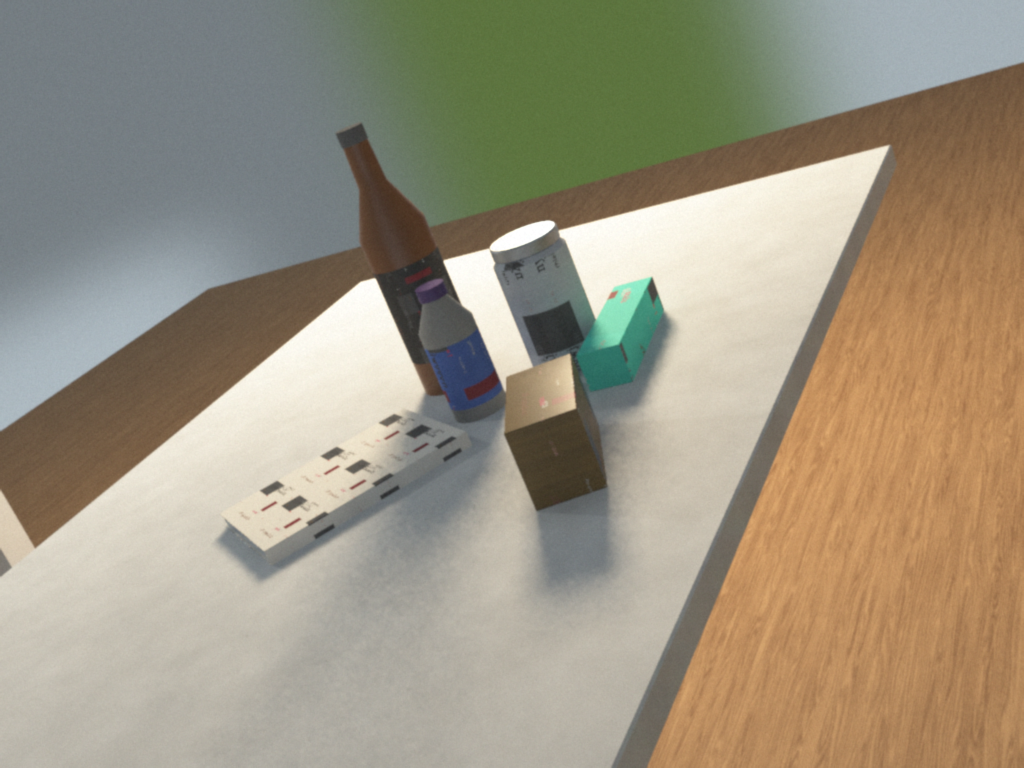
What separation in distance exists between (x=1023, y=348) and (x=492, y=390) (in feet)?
6.403

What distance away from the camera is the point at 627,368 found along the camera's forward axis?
46.18 inches

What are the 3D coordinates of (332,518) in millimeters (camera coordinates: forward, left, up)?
(1126, 165, -123)

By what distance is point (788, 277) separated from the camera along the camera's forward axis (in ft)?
4.199

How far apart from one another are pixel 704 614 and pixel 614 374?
397 mm

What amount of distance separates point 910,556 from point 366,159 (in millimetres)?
1398

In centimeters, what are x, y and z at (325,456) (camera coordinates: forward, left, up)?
(126.6, 19.2, -7.5)

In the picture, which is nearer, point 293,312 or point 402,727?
point 402,727

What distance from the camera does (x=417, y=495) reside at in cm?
112.5

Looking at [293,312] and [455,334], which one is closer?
[455,334]

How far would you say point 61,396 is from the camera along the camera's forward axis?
20.220 feet

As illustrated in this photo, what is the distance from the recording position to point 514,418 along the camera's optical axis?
3.280 ft

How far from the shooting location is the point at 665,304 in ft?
4.423

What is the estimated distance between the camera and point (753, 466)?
3.106ft

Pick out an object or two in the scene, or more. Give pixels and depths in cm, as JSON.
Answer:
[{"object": "box", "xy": [620, 335], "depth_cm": 118.6}, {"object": "bottle", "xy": [458, 355], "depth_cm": 121.6}]

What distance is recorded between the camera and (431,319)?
1.213m

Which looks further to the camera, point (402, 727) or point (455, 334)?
point (455, 334)

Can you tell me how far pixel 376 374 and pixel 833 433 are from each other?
1536 millimetres
